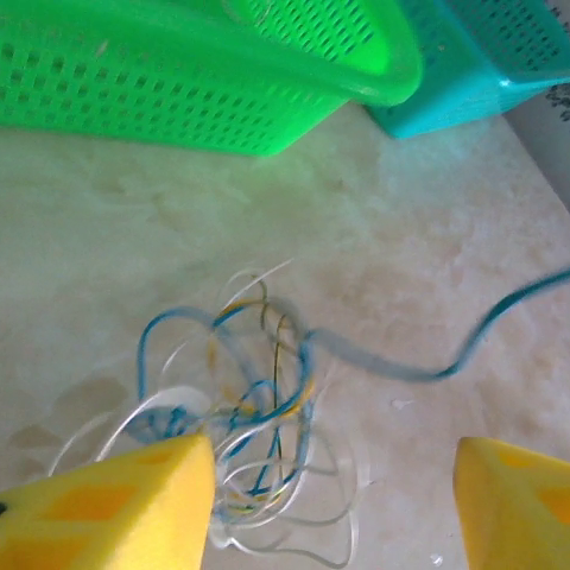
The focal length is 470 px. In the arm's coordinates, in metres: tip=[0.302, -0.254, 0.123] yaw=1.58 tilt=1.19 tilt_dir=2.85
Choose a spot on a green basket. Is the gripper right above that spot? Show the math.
Green basket: at (131, 88)
Spot straight below the gripper: (155, 531)
Offset right in the image ≈ -0.063 m
Offset up in the image ≈ 0.146 m
Image right, in the arm's axes = (cos(yaw), sin(yaw)) = (cos(1.58), sin(1.58)) = (-0.009, 1.000)
Image up, in the arm's axes = (-sin(yaw), cos(yaw)) = (-1.000, -0.009)
Move = offset right × image right + offset up × image up = -0.063 × (-0.009, 1.000) + 0.146 × (-1.000, -0.009) = (-0.145, -0.064) m
New position = tip + move = (0.302, -0.254) + (-0.145, -0.064) = (0.157, -0.318) m
Length of the move = √((-0.145)² + (-0.064)²) = 0.158 m
Lined up (within 0.02 m)? 0.158 ≥ 0.02, so no
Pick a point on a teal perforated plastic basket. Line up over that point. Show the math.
Teal perforated plastic basket: at (476, 76)
Spot straight below the gripper: (155, 531)
Offset right in the image ≈ 0.117 m
Offset up in the image ≈ 0.269 m
Image right, in the arm's axes = (cos(yaw), sin(yaw)) = (cos(1.58), sin(1.58)) = (-0.009, 1.000)
Image up, in the arm's axes = (-sin(yaw), cos(yaw)) = (-1.000, -0.009)
Move = offset right × image right + offset up × image up = 0.117 × (-0.009, 1.000) + 0.269 × (-1.000, -0.009) = (-0.270, 0.115) m
New position = tip + move = (0.302, -0.254) + (-0.270, 0.115) = (0.032, -0.139) m
Length of the move = √((-0.270)² + 0.115²) = 0.293 m
Lined up before moving (within 0.02 m)? 0.293 ≥ 0.02, so no
